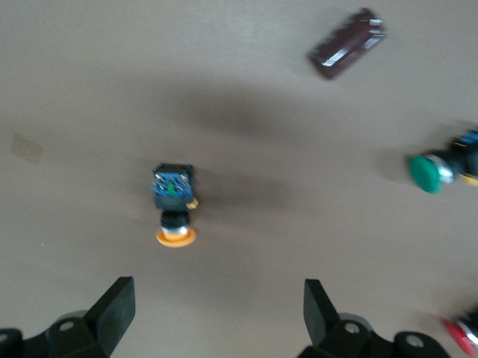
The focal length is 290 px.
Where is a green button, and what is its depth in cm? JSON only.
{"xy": [426, 174], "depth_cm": 26.6}
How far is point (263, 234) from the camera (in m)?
0.321
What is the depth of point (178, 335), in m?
0.383
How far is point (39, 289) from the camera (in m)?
0.360
